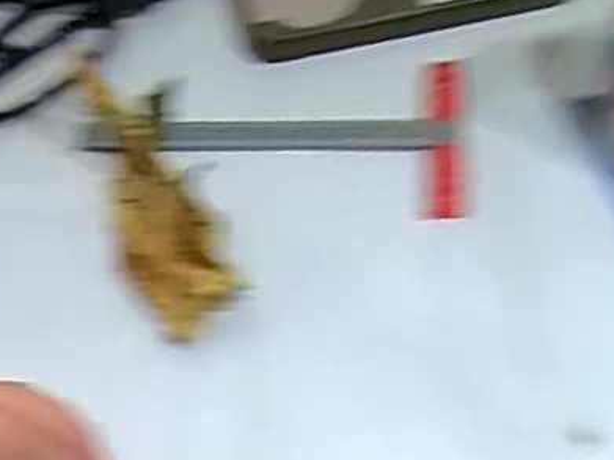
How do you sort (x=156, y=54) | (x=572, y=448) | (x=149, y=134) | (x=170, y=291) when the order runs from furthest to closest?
1. (x=156, y=54)
2. (x=149, y=134)
3. (x=170, y=291)
4. (x=572, y=448)

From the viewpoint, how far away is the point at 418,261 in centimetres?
36.6

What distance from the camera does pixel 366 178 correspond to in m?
0.393

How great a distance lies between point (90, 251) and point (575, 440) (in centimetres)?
21.1

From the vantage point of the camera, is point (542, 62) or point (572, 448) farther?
point (542, 62)

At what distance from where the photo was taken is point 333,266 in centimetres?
37.6

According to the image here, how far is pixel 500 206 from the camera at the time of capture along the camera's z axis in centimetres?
37.6

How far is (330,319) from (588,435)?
0.108 meters

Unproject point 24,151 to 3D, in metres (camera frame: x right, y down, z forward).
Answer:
(-0.129, -0.035, 0.428)

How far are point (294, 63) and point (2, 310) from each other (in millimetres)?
175

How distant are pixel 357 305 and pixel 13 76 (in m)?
0.203

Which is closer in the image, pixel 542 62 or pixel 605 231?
pixel 605 231

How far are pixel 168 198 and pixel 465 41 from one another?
0.530 feet

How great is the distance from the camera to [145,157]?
0.402 metres

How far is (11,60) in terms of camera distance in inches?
17.58

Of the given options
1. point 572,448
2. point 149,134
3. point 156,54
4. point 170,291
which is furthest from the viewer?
point 156,54

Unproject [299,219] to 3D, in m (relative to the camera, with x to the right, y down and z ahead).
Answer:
(-0.003, -0.004, 0.389)

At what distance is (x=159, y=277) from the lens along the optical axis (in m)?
0.361

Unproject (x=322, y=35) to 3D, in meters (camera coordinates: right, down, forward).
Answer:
(0.008, -0.091, 0.438)

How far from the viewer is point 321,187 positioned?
395 mm

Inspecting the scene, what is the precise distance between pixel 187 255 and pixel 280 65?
0.117m

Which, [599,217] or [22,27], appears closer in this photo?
[599,217]

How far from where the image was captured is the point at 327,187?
39.4cm
